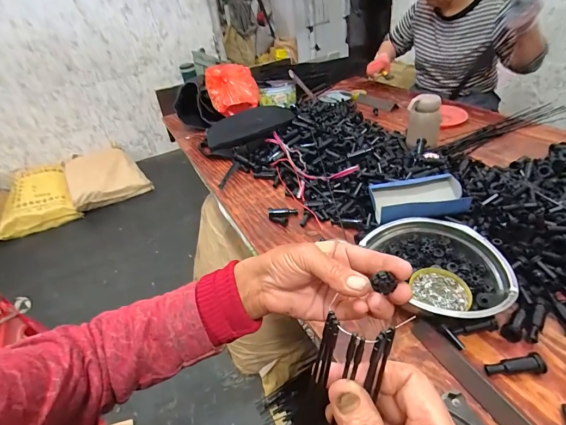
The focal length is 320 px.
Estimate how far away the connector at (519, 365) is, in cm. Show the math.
Edges: (483, 365), (546, 363)
True size ≈ 7.8 cm
Size in the image = √((546 − 483)² + (365 − 363)²) = 63 px
Depth = focal length × true size / size in the image = 320 × 7.8 / 63 = 39.6 cm
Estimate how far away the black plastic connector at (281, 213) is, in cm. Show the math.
Edges: (268, 212), (297, 212)
True size ≈ 6.6 cm
Size in the image = 297 − 268 = 29 px
Depth = focal length × true size / size in the image = 320 × 6.6 / 29 = 72.8 cm
